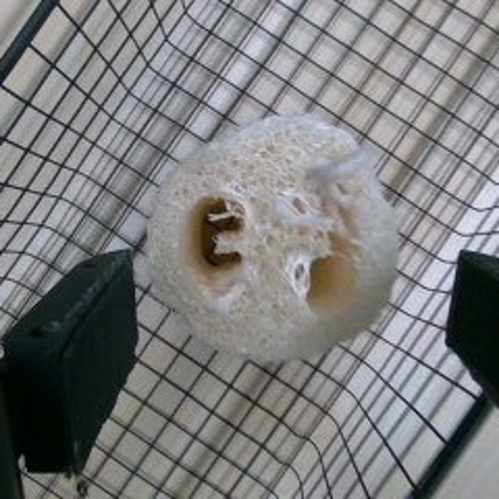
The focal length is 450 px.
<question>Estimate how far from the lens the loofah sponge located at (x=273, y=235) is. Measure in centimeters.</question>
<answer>10.6</answer>
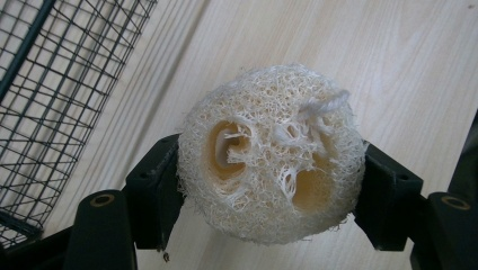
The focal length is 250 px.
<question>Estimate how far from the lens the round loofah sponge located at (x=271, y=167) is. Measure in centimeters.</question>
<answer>6.5</answer>
